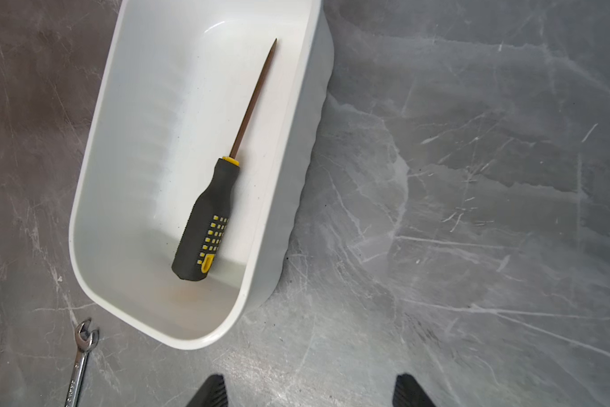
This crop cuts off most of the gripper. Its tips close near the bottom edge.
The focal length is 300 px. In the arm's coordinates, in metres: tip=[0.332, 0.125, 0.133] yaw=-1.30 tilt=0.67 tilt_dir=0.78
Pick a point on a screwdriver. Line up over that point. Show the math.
Screwdriver: pixel (210, 211)
Spot straight below the gripper: (376, 315)
Offset right in the image ~ -0.118 m
Offset up in the image ~ 0.070 m
Image right, in the arm's axes = (cos(yaw), sin(yaw)) = (cos(-1.30), sin(-1.30)) = (0.267, -0.964)
Image up, in the arm's axes = (-sin(yaw), cos(yaw)) = (0.964, 0.267)
Move = offset right * image right + offset up * image up = -0.118 * (0.267, -0.964) + 0.070 * (0.964, 0.267) = (0.036, 0.132) m
Target = tip + move = (0.332, 0.125) + (0.036, 0.132) = (0.368, 0.257) m
Distance to move = sqrt(0.036**2 + 0.132**2) = 0.137 m
Lined up before the move (within 0.02 m)? 0.137 >= 0.02, so no
